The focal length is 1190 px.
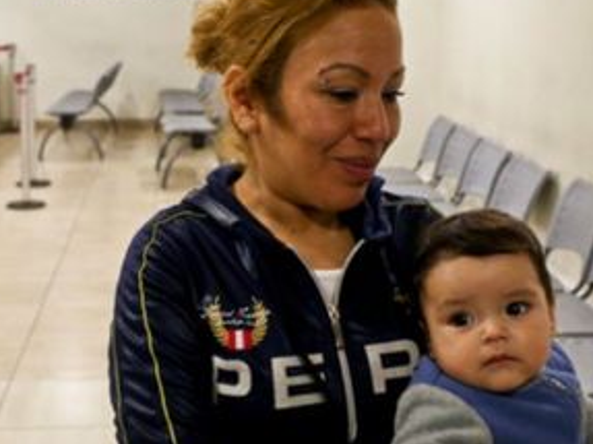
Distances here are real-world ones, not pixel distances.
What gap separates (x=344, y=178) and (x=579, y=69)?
14.0 feet

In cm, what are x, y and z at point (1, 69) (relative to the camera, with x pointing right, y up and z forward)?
(-345, 179, 1386)

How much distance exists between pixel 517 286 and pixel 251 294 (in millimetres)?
329

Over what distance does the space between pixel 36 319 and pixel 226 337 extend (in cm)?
471

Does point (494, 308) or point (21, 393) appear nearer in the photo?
point (494, 308)

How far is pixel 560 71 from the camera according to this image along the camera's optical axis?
569 centimetres

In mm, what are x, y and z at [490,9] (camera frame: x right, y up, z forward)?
(1173, 1286, 7140)

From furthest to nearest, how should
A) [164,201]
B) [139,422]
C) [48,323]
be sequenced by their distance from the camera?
1. [164,201]
2. [48,323]
3. [139,422]

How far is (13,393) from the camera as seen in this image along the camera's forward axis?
477 cm

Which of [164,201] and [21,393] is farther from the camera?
[164,201]

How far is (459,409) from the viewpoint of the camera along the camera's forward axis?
1393 millimetres

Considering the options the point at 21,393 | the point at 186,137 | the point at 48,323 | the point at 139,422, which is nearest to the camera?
the point at 139,422

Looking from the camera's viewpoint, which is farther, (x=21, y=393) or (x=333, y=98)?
(x=21, y=393)

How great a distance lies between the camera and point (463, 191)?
21.1 feet

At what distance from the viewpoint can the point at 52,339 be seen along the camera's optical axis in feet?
18.1

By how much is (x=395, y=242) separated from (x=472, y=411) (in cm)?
23

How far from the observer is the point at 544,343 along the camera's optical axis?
1.45m

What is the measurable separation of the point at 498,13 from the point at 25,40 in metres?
8.63

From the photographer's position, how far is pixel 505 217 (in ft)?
4.86

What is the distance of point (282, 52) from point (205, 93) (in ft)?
37.3

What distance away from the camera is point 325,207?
4.64 feet

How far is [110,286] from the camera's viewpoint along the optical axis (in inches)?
259

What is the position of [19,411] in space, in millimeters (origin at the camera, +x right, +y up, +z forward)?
(-1057, -725, 4553)
